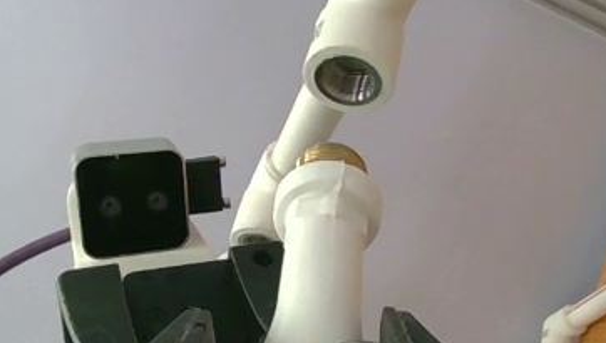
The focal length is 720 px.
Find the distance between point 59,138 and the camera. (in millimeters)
755 mm
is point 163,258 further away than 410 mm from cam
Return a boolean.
false
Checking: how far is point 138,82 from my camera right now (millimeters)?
787 mm
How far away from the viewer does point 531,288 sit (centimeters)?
83.5 cm
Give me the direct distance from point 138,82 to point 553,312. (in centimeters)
54.2 cm
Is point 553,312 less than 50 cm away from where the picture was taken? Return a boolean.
false
